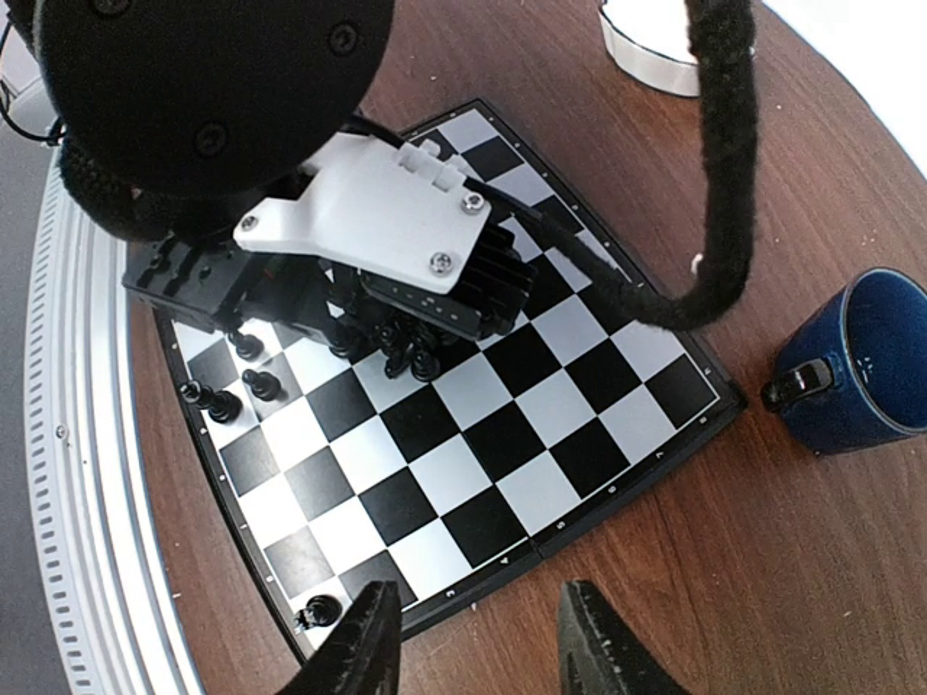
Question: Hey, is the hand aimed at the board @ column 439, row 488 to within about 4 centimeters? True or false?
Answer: false

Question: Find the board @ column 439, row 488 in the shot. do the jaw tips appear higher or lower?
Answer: lower

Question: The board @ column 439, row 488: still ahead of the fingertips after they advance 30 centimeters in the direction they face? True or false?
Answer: false

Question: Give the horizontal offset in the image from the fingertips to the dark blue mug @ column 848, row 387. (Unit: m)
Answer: right 0.173 meters

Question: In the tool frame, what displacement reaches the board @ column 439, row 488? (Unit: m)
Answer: left 0.018 meters; down 0.077 meters; forward 0.129 meters

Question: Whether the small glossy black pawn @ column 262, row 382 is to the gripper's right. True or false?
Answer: false

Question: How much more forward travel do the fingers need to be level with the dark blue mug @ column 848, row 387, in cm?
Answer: 9.6 centimeters

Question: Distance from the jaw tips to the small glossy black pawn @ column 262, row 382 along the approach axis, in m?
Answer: 0.164 meters

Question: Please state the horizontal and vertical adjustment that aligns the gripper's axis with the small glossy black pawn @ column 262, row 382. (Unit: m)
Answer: left 0.118 meters; down 0.036 meters

